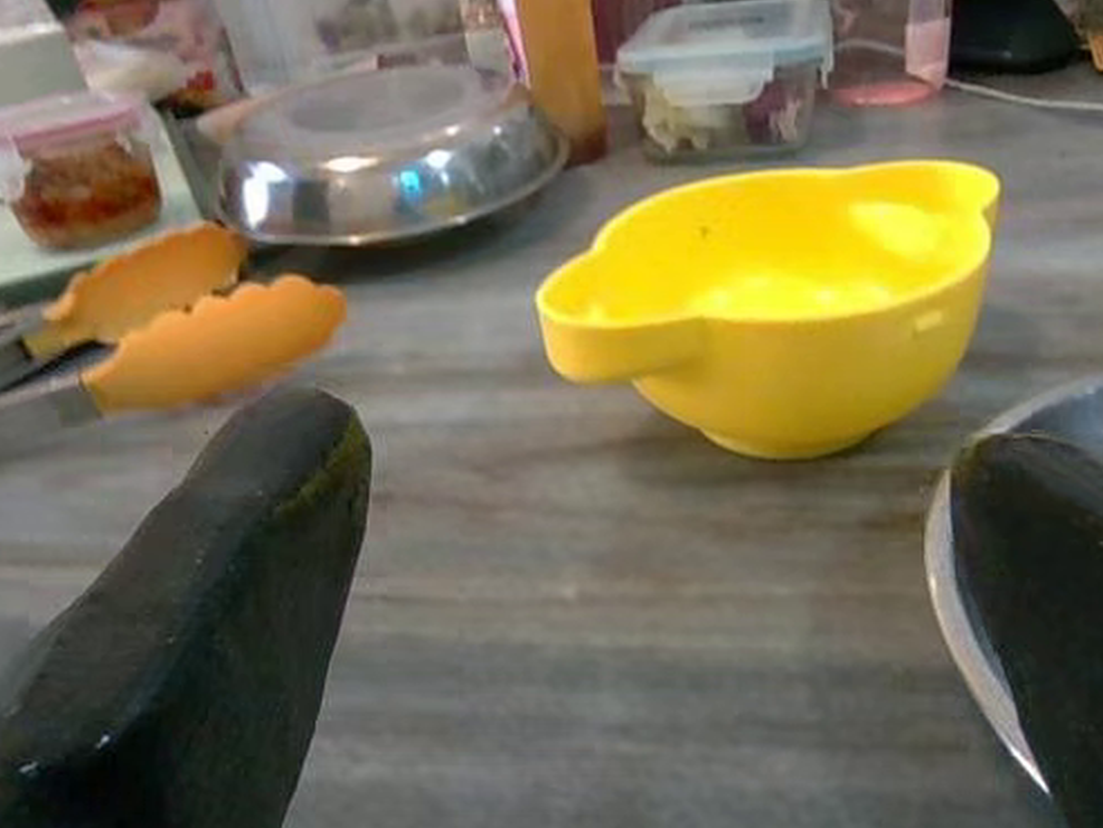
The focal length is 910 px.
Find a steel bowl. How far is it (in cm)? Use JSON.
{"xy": [374, 157], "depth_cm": 39.7}
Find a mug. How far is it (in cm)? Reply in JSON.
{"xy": [16, 79], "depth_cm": 50.7}
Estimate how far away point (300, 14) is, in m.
0.697
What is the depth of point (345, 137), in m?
0.410
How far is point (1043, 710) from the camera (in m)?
0.084
